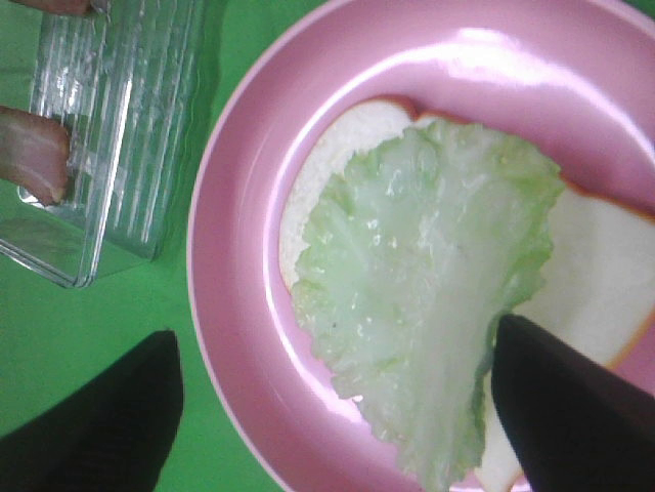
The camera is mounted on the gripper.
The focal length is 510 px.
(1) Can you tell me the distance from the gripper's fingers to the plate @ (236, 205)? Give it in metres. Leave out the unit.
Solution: 0.127
